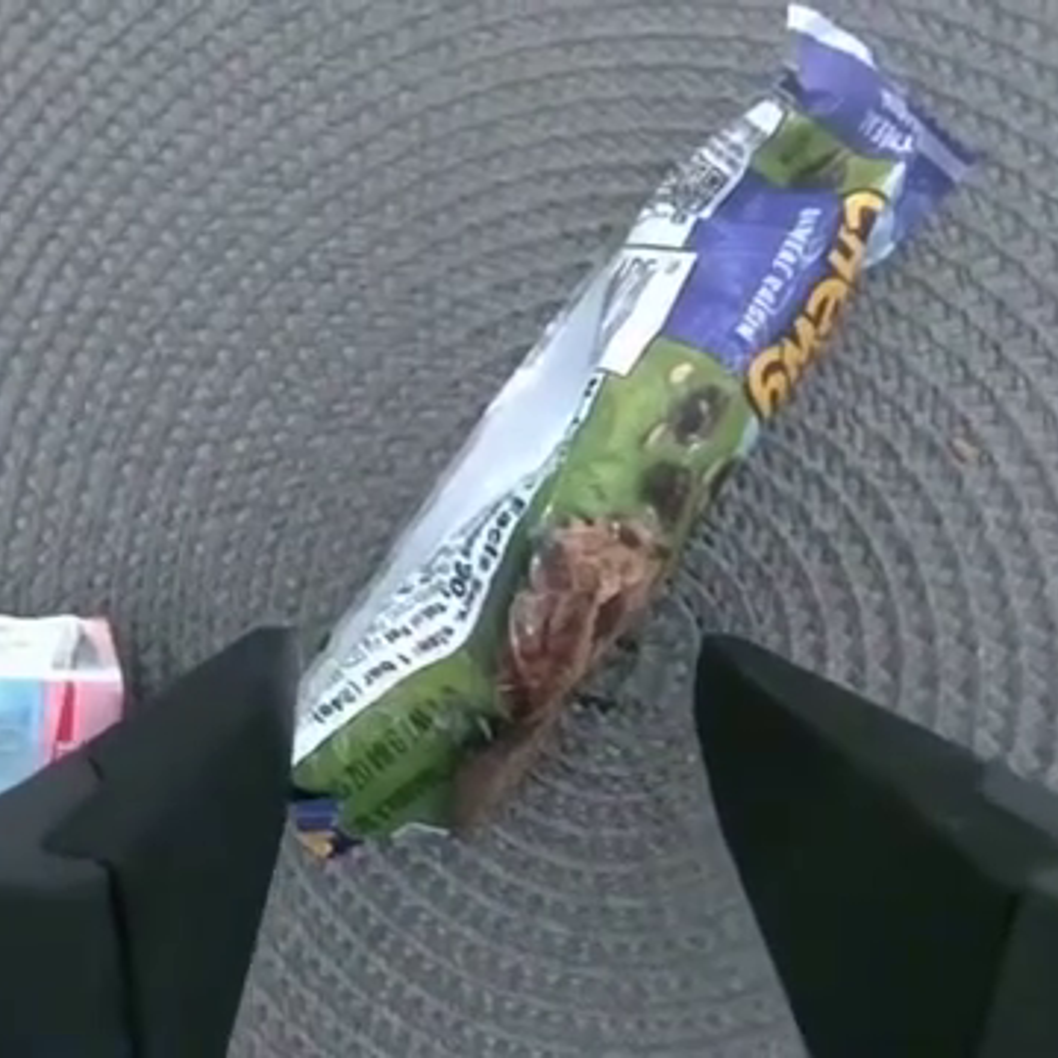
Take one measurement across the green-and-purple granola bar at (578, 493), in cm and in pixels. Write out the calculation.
Physical span ≈ 12.8 cm
Endpoints: (317, 856), (881, 74)
Span in the image = √((881 − 317)² + (856 − 74)²) = 964 px
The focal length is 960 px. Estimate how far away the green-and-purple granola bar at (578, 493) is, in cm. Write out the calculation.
Depth = focal length × physical span / span in the image = 960 × 12.8 / 964 = 12.7 cm
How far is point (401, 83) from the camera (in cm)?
15.4
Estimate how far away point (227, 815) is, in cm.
7.9
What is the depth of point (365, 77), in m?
0.155
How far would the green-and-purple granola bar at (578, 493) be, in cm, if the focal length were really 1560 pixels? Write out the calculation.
Depth = focal length × physical span / span in the image = 1560 × 12.8 / 964 = 20.7 cm
